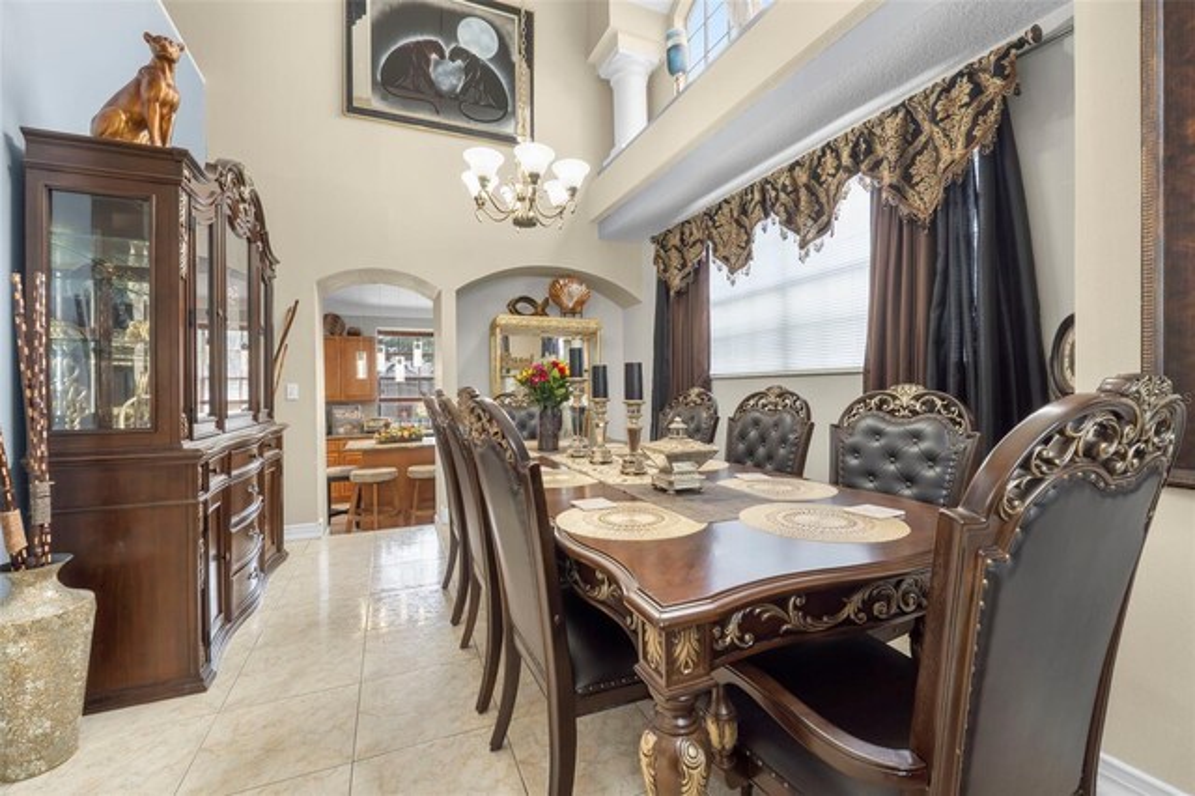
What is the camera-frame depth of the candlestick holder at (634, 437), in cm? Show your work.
Opposite edges: (633, 399), (633, 475)
Real size across the view ≈ 33.0 cm
Apparent size = 475 − 399 = 76 px
Focal length ≈ 530 px
Distance = focal length × real size ÷ apparent size = 530 × 33.0 ÷ 76 = 230.1 cm
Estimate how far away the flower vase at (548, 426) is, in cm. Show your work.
Opposite edges: (550, 405), (549, 453)
Real size across the view ≈ 28.5 cm
Apparent size = √((550 − 549)² + (453 − 405)²) = 48 px
Distance = focal length × real size ÷ apparent size = 530 × 28.5 ÷ 48 = 314.7 cm
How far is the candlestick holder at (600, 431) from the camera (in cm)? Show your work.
Opposite edges: (600, 397), (601, 464)
Real size across the view ≈ 33.0 cm
Apparent size = √((601 − 600)² + (464 − 397)²) = 67 px
Distance = focal length × real size ÷ apparent size = 530 × 33.0 ÷ 67 = 261.0 cm
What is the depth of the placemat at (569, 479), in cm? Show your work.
Opposite edges: (542, 479), (597, 480)
Real size across the view ≈ 22.8 cm
Apparent size = √((597 − 542)² + (480 − 479)²) = 55 px
Distance = focal length × real size ÷ apparent size = 530 × 22.8 ÷ 55 = 219.7 cm
